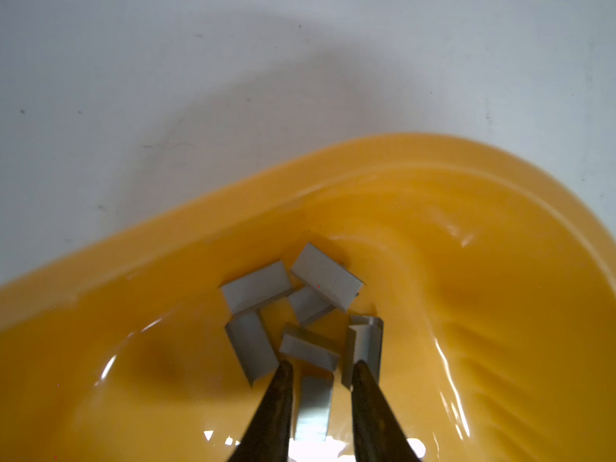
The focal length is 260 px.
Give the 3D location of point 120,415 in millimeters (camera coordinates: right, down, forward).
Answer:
(-67, 62, 98)

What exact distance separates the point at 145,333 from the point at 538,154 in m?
0.180

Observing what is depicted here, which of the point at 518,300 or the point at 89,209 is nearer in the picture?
the point at 518,300

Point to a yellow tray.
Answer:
(193, 228)

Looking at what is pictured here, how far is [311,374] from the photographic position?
103 millimetres

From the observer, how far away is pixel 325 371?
0.104 metres

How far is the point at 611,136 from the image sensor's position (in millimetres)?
117

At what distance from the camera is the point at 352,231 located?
10.2 centimetres

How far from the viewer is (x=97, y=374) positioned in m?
0.096

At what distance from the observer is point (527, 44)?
113 millimetres

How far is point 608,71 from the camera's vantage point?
4.58 inches

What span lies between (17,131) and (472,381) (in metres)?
0.194

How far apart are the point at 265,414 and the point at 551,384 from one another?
0.254 ft

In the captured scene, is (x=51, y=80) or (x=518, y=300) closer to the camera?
(x=518, y=300)

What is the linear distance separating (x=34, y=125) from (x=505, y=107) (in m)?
0.191

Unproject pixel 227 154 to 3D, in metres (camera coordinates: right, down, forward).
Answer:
(-0.031, -0.028, 0.103)

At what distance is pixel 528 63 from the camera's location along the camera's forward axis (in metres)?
0.113
